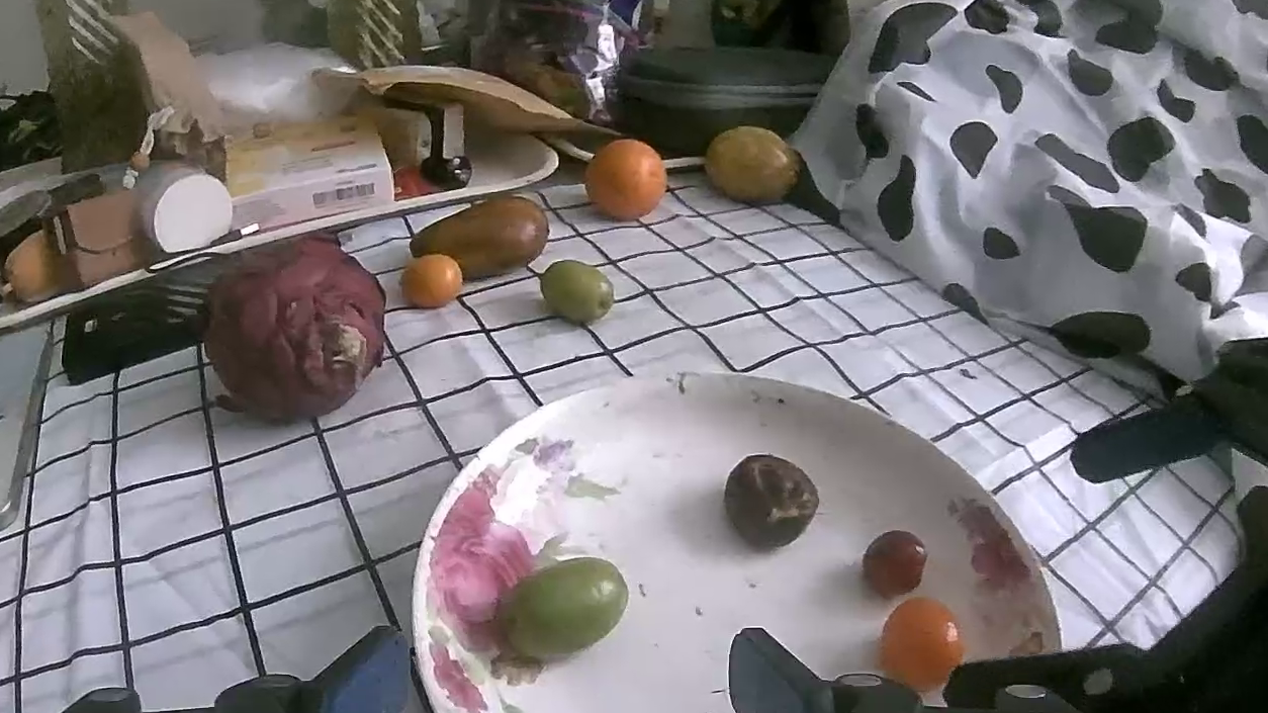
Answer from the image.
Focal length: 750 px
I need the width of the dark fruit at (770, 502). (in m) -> Somewhere near 0.03 metres.
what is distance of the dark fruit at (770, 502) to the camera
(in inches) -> The depth is 10 inches.
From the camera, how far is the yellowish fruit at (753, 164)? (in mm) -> It's roughly 471 millimetres from the lens.
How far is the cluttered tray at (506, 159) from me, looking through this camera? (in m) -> That's 0.52 metres.
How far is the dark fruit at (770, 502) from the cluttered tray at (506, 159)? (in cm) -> About 38 centimetres apart.
